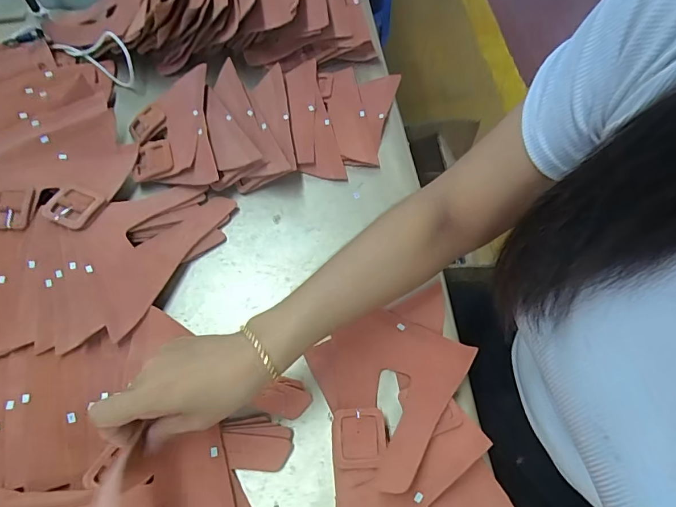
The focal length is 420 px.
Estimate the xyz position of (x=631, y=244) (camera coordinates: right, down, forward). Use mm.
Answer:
(137, -4, 197)

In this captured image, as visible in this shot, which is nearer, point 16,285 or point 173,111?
point 16,285

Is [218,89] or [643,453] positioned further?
[218,89]

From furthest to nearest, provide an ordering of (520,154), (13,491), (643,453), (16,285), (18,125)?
1. (18,125)
2. (16,285)
3. (13,491)
4. (520,154)
5. (643,453)

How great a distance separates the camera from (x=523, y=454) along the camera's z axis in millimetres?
381

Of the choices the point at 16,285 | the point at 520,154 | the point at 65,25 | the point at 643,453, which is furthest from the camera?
the point at 65,25

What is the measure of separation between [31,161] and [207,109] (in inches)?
8.03

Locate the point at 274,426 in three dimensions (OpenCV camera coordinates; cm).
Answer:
(-6.0, 16.4, 38.6)

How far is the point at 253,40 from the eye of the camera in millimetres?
595

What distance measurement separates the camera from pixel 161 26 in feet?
1.792

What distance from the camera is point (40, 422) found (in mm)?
371

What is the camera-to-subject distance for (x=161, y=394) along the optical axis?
0.945ft

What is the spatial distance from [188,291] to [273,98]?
0.262m

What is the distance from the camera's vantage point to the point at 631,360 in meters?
0.206

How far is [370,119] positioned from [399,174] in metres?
0.087

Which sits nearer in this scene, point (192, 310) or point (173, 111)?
point (192, 310)

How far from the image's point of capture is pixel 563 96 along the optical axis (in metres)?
0.250

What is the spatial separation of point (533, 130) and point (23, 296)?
489 mm

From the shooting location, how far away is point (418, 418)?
369 mm

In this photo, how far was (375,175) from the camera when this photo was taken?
52.8cm

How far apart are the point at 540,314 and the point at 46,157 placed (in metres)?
0.531

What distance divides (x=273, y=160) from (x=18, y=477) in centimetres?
39.0

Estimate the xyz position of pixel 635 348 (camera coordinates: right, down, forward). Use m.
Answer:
(0.147, 0.047, 0.204)
